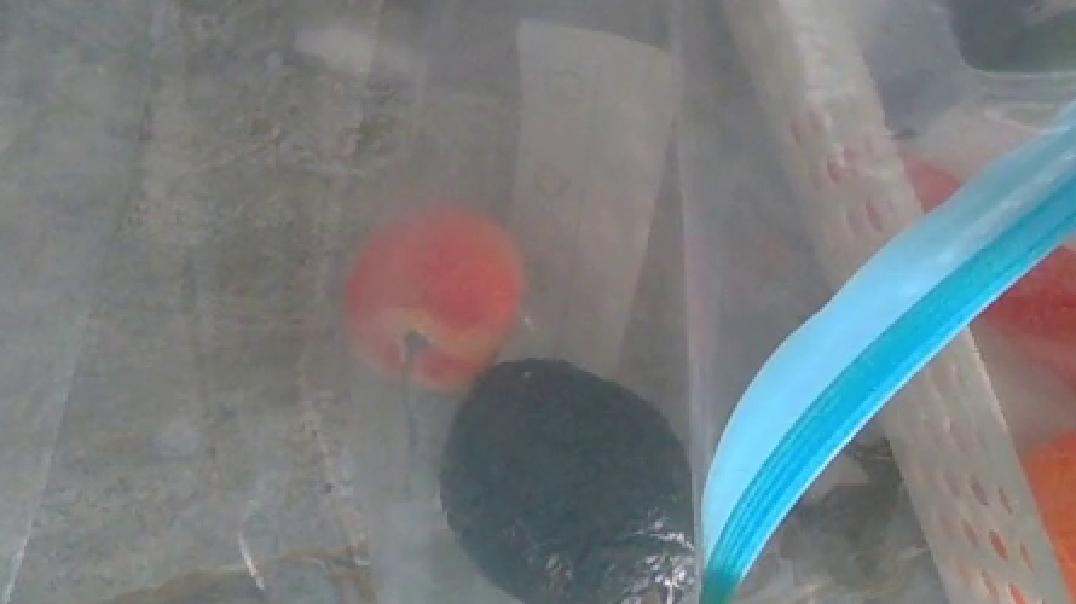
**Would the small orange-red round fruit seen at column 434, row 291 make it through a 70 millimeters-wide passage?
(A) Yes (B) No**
(A) Yes

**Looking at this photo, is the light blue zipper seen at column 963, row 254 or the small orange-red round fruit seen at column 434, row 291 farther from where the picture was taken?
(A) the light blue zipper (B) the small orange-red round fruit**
(B) the small orange-red round fruit

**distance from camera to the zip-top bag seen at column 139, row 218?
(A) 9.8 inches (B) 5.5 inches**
(A) 9.8 inches

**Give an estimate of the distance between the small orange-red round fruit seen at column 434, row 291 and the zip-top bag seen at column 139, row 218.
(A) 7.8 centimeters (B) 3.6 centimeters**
(A) 7.8 centimeters

